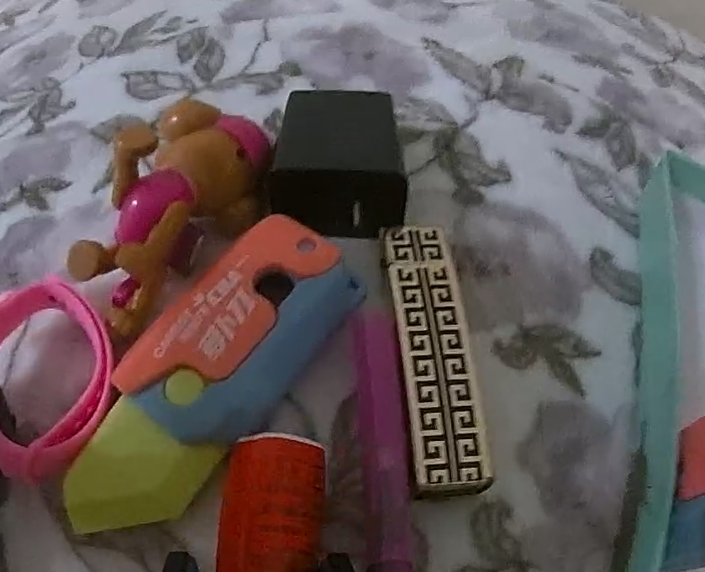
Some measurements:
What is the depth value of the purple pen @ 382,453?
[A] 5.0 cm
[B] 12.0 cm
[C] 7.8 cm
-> B
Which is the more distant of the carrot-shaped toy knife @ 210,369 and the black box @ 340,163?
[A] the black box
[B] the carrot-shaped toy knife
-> A
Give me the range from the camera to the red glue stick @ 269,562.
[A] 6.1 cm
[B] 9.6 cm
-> B
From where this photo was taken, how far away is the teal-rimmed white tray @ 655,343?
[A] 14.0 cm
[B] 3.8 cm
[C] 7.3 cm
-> A
